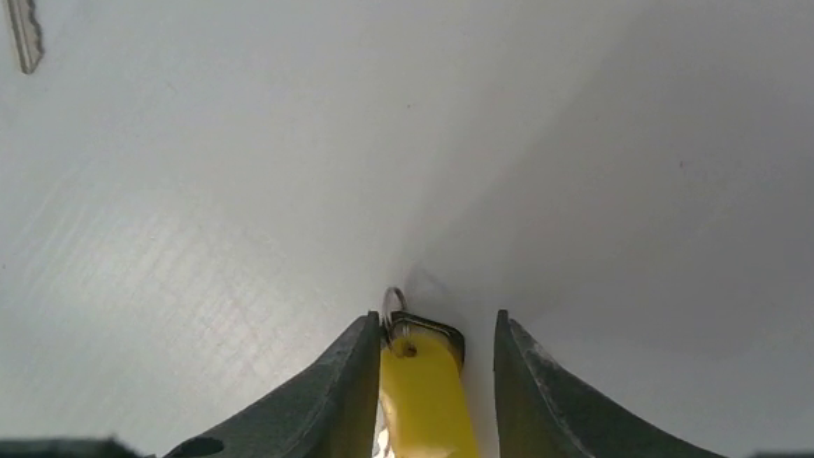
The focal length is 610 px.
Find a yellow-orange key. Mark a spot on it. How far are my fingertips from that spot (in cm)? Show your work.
Where the fingertips would meet: pixel (434, 329), depth ~ 14.9 cm
Yellow-orange key: pixel (421, 394), depth ~ 14.8 cm
Ahead = object depth - fingertip depth = 14.8 - 14.9 = -0.1 cm
Right of the fingertips ~ -0.3 cm
Down from the fingertips ~ 1.6 cm
Distance = sqrt(ahead**2 + right**2 + down**2) = sqrt((-0.1)**2 + (-0.3)**2 + 1.6**2) = 1.6 cm
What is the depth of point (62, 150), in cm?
16.8
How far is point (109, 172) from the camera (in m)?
0.167
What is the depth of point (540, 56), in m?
0.148
